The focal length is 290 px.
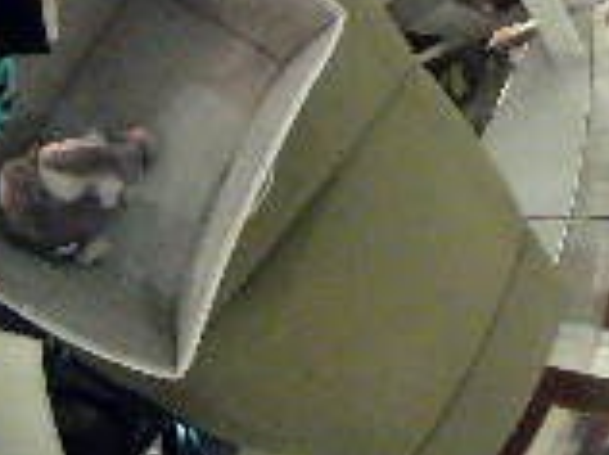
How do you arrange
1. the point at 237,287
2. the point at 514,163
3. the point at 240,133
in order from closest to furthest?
1. the point at 240,133
2. the point at 237,287
3. the point at 514,163

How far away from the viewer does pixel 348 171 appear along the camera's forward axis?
431 mm

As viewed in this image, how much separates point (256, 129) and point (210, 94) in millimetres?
92

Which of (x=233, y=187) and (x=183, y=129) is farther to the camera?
(x=183, y=129)

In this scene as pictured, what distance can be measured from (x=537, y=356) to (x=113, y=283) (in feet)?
3.85

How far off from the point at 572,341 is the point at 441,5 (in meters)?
5.12

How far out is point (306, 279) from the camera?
16.57 inches

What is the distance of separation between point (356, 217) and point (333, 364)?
0.23 metres

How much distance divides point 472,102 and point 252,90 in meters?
5.47

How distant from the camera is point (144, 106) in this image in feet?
0.97

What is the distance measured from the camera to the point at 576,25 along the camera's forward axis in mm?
2977

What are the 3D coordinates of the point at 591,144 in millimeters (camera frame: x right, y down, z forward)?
(3176, -685, 2151)

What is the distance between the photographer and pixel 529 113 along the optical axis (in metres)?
3.10

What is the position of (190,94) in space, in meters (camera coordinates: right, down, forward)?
(-0.142, -0.150, 0.313)

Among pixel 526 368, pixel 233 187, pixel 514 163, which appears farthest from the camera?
pixel 514 163

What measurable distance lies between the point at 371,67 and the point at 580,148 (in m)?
3.50

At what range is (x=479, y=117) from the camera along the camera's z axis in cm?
403.1

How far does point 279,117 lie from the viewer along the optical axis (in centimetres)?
22.8

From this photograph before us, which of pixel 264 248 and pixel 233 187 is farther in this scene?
pixel 264 248

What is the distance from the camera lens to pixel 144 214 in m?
0.32

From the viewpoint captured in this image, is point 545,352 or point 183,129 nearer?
point 183,129

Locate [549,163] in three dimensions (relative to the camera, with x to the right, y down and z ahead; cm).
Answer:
(276.0, -55.0, 251.5)

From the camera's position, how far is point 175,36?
11.45 inches
